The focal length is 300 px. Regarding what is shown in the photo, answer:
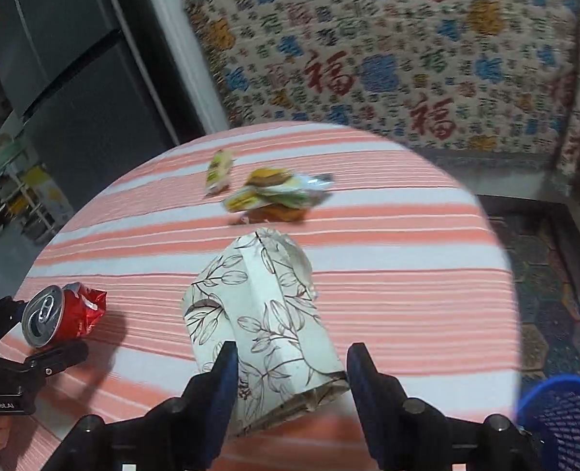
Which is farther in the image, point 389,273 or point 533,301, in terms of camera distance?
point 533,301

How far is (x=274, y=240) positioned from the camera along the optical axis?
141 mm

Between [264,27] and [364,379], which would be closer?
[364,379]

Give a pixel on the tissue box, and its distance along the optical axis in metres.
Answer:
(267, 323), 0.106 metres

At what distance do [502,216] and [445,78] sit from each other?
536 mm

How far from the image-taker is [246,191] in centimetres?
26.9

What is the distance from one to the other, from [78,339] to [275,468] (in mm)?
152

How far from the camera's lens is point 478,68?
49.8 centimetres

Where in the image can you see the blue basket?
(574, 438)

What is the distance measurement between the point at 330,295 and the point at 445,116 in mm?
636

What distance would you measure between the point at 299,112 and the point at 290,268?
2.134 ft

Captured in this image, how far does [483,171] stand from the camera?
27.56 inches

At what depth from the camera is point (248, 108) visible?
715 mm

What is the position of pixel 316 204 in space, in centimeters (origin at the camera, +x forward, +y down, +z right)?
(27.9, -2.9, 2.4)

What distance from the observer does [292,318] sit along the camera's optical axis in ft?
0.360

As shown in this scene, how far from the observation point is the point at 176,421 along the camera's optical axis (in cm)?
6.2

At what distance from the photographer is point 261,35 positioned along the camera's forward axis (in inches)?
22.45

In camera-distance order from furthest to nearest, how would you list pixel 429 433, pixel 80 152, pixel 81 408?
pixel 80 152, pixel 81 408, pixel 429 433

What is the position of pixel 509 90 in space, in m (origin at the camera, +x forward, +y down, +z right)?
(0.503, -0.368, 0.516)
